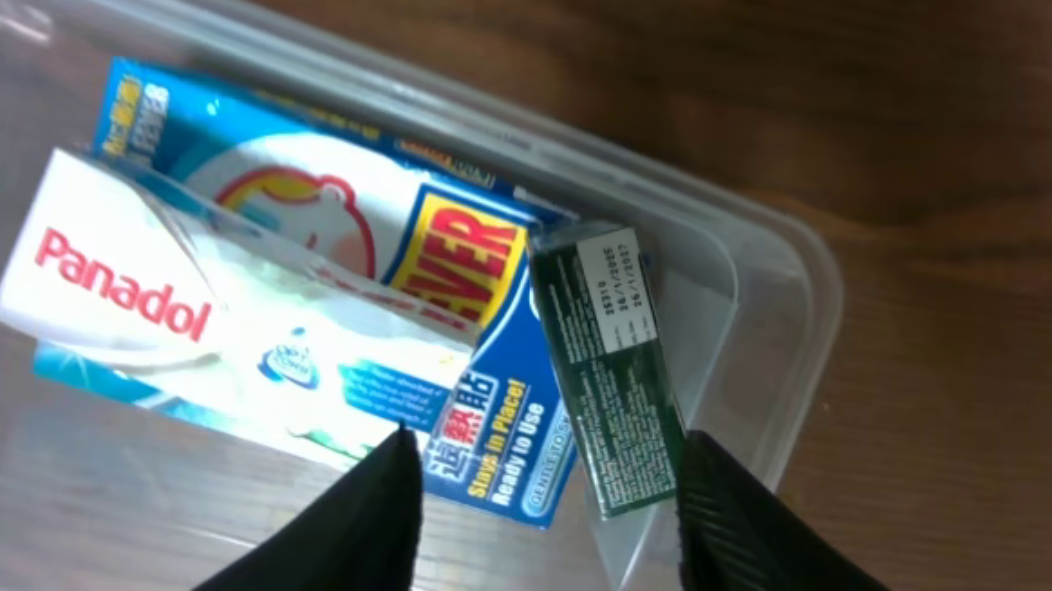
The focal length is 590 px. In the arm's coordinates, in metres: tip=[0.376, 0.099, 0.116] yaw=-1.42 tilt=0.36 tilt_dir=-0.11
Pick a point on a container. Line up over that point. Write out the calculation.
Container: pixel (127, 499)
Spot straight below the gripper: (521, 345)
Gap right in the picture ≈ -0.147 m
Gap up in the picture ≈ -0.066 m
Picture right, in the arm's axes = (cos(yaw), sin(yaw)) = (cos(-1.42), sin(-1.42)) = (0.150, -0.989)
Picture up, in the arm's axes = (-sin(yaw), cos(yaw)) = (0.989, 0.150)
Move = gap right × picture right + gap up × picture up = -0.147 × (0.150, -0.989) + (-0.066) × (0.989, 0.150) = (-0.087, 0.135) m
New position = tip + move = (0.376, 0.099) + (-0.087, 0.135) = (0.289, 0.234) m
Length of the move = √((-0.087)² + 0.135²) = 0.161 m
Lined up before moving (within 0.02 m)? 0.161 ≥ 0.02, so no
